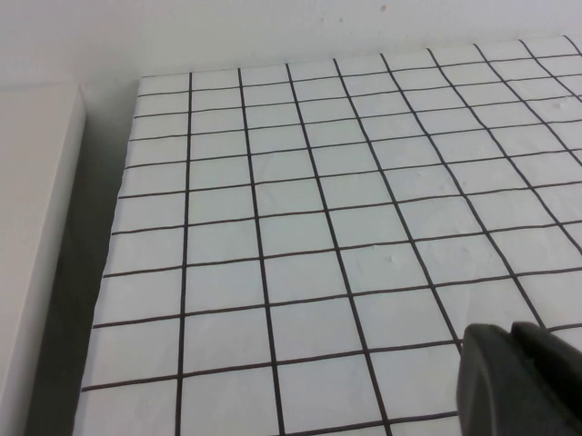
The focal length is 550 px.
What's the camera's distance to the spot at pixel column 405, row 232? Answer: Close to 0.374 m.
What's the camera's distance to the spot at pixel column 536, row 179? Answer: Close to 0.411 m.
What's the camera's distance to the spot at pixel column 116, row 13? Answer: Close to 0.530 m.
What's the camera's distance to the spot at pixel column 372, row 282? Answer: Close to 0.341 m.
